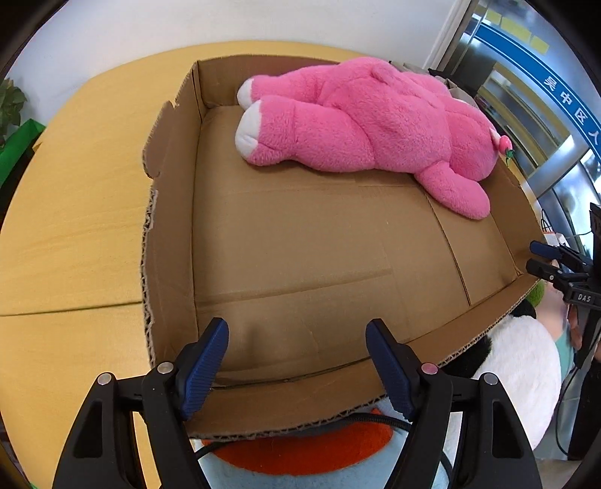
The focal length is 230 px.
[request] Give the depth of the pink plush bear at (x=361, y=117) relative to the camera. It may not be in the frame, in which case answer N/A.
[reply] approx. 18.3 cm
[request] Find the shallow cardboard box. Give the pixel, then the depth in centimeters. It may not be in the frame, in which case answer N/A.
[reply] (x=169, y=233), 13.7 cm
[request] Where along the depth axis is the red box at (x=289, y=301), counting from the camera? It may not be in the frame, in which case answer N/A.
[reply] N/A
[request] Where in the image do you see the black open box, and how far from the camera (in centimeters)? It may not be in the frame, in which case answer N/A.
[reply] N/A
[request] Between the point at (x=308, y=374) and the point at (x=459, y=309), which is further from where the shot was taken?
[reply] the point at (x=459, y=309)
